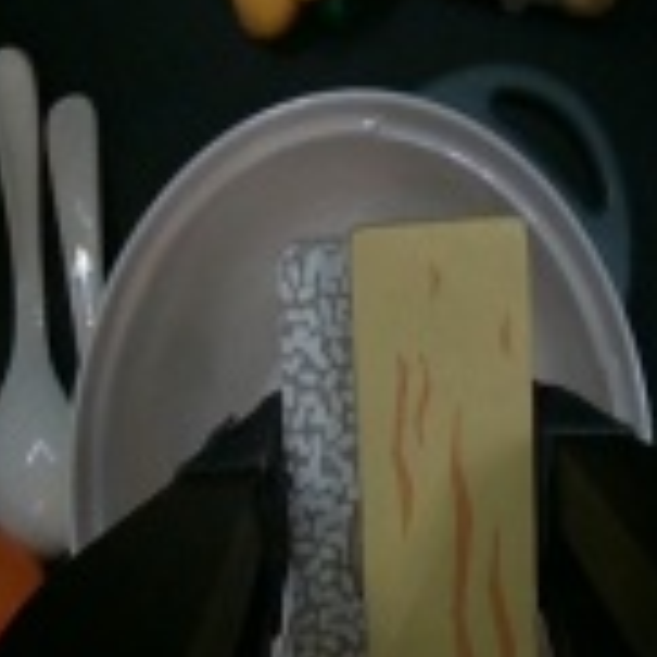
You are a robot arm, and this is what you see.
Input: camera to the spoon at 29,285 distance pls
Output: 0.246 meters
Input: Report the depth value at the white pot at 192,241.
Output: 0.193 meters
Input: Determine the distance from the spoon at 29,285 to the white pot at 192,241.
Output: 0.076 meters
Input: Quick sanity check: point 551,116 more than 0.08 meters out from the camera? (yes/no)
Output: Yes
